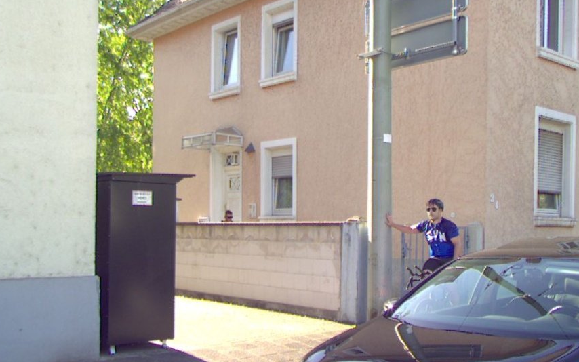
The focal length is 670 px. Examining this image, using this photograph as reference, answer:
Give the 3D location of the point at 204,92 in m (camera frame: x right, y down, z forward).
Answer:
(-2.41, -2.37, 19.03)

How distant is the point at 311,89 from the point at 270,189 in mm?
2731

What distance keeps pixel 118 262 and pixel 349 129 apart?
8413mm

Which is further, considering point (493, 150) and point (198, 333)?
point (493, 150)

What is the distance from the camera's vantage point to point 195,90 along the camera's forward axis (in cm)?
1936

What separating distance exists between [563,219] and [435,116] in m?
3.50

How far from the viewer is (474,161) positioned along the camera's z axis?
12.6 m

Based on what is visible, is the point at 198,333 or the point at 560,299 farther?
the point at 198,333

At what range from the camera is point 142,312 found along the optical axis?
24.5 feet

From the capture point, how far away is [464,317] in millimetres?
5069

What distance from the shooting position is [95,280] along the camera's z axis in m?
7.05

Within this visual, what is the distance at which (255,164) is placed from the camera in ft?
56.5

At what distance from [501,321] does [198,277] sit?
824cm

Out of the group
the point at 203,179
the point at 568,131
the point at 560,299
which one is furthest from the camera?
the point at 203,179

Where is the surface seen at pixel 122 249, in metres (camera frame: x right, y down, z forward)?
(-1.86, 0.73, 7.37)

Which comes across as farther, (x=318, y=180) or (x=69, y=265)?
(x=318, y=180)

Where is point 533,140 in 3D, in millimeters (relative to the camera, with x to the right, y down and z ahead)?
(4763, -749, 13438)

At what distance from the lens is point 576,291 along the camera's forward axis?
230 inches

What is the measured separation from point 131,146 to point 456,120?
1809 centimetres

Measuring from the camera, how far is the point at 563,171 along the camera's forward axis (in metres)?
14.6

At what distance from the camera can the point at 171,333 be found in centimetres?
847

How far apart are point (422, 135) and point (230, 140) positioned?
18.7 ft

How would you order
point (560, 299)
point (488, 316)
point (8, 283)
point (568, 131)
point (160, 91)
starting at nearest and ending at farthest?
point (488, 316), point (560, 299), point (8, 283), point (568, 131), point (160, 91)
